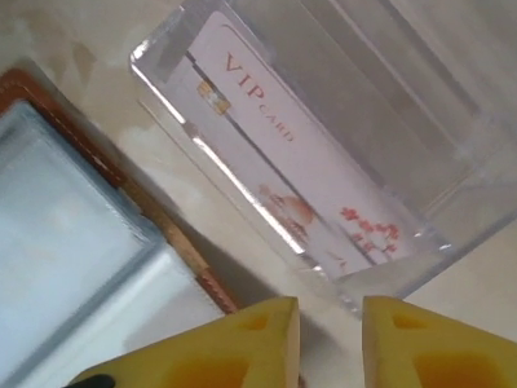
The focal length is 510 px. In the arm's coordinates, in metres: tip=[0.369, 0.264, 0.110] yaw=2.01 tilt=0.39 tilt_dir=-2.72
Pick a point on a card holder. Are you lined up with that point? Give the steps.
Card holder: at (20, 252)
Going straight down, the gripper lands at: (327, 224)
Offset right in the picture ≈ -0.108 m
Offset up in the picture ≈ -0.013 m
Picture right, in the arm's axes = (cos(yaw), sin(yaw)) = (cos(2.01), sin(2.01)) = (-0.425, 0.905)
Picture up, in the arm's axes = (-sin(yaw), cos(yaw)) = (-0.905, -0.425)
Move = offset right * picture right + offset up * picture up = -0.108 * (-0.425, 0.905) + (-0.013) * (-0.905, -0.425) = (0.058, -0.092) m
New position = tip + move = (0.369, 0.264) + (0.058, -0.092) = (0.427, 0.172) m
Length of the move = sqrt(0.058^2 + (-0.092)^2) = 0.109 m
Lined up (within 0.02 m)? 0.109 >= 0.02, so no
